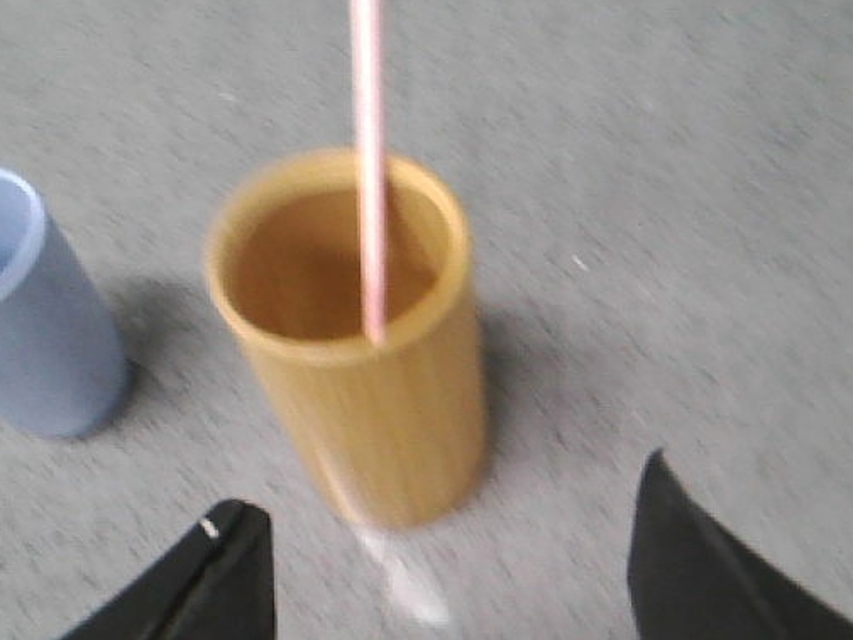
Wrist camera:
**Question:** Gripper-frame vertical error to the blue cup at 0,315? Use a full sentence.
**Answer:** The up/down offset of the blue cup at 0,315 from the tool axis, in the tool frame, is 30 millimeters down.

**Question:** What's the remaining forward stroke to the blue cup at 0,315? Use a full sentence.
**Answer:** Projected onto the approach axis, the distance from the fingertips to the blue cup at 0,315 comes to 181 millimeters.

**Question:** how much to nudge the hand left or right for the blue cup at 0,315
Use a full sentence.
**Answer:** Measured left/right from the fingertips, the blue cup at 0,315 sits 156 millimeters left.

